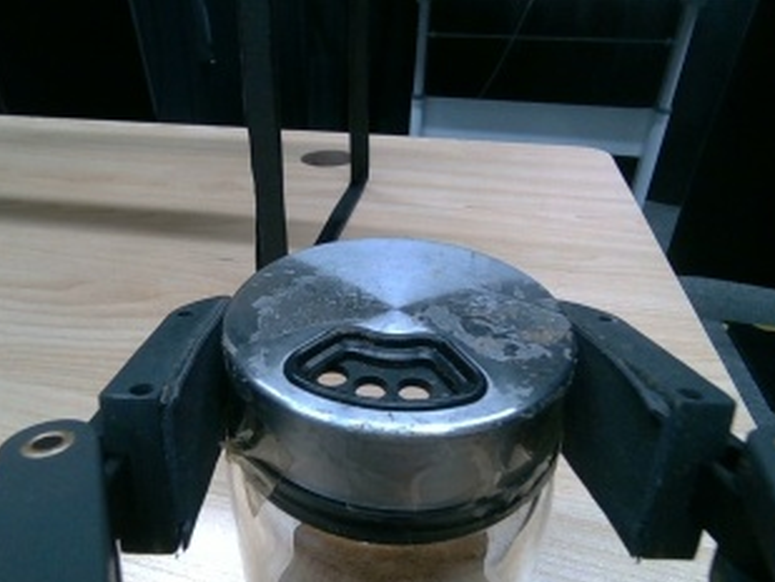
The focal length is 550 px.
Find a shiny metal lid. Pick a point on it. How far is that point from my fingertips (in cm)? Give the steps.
Where the fingertips would meet: pixel (383, 330), depth ≈ 11.2 cm
Shiny metal lid: pixel (397, 342), depth ≈ 8.3 cm
Forward = object depth - fingertip depth = 8.3 - 11.2 = -2.9 cm
Right of the fingertips ≈ 0.0 cm
Down from the fingertips ≈ 0.0 cm
Straight-line distance = sqrt(forward^2 + right^2 + down^2) = sqrt((-2.9)^2 + 0.0^2 + 0.0^2) = 2.9 cm
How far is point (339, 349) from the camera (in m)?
0.082
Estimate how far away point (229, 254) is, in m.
0.335
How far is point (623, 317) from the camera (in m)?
0.271
